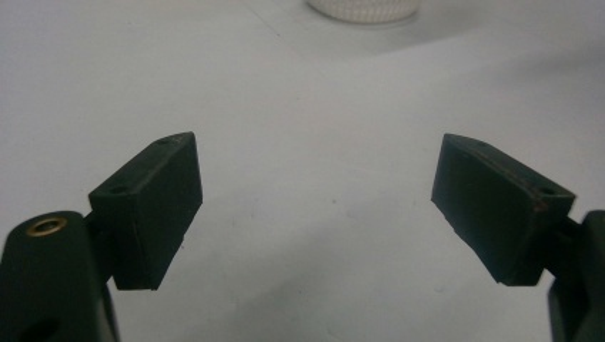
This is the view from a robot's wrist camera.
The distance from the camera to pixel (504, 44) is 296 mm.
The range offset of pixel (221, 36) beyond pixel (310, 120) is 65 mm.
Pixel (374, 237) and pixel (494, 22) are 317 mm apart.
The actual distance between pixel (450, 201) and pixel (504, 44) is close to 283 mm.
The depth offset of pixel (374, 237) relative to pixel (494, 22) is -182 mm.
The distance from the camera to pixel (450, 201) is 95 mm.
